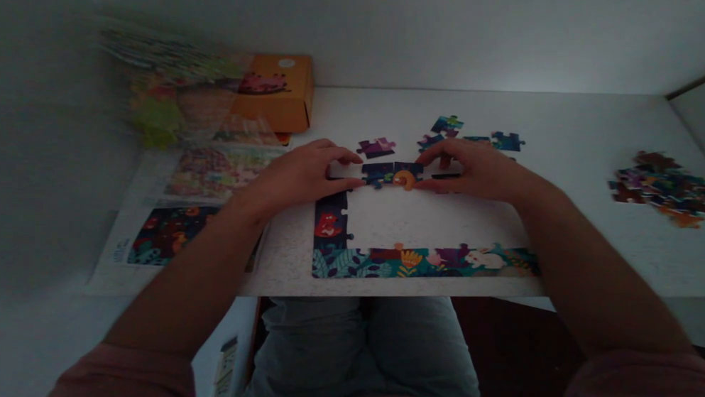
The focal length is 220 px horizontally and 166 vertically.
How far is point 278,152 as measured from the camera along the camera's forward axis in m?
0.326

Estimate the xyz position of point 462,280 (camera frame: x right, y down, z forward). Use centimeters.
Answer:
(14.0, 13.8, 26.9)

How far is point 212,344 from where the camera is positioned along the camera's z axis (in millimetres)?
502

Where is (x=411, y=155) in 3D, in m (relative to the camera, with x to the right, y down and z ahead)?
(0.091, -0.087, 0.350)

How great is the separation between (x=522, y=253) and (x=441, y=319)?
220mm

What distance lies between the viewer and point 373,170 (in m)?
0.329

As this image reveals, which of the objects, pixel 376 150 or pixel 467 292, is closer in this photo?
pixel 467 292

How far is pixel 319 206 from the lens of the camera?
1.005ft

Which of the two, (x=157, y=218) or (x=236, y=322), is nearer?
(x=157, y=218)

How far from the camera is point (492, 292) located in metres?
0.271

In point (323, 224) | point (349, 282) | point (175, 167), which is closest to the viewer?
point (349, 282)

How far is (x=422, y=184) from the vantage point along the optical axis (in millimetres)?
314

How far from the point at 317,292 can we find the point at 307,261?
0.166 feet

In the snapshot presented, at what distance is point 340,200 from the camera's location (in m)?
0.312

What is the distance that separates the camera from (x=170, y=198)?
0.312m

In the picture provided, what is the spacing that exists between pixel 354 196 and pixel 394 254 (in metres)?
0.117

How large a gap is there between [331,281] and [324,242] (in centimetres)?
6.4

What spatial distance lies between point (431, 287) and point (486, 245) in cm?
10.7

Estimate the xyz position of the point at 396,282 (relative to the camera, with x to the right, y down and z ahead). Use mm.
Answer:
(55, 139, 265)

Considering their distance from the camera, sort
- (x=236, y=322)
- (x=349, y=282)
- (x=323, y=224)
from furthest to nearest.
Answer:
(x=236, y=322) → (x=323, y=224) → (x=349, y=282)

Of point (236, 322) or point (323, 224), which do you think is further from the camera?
point (236, 322)

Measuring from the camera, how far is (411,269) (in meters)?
0.271

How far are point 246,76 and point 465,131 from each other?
0.347 meters
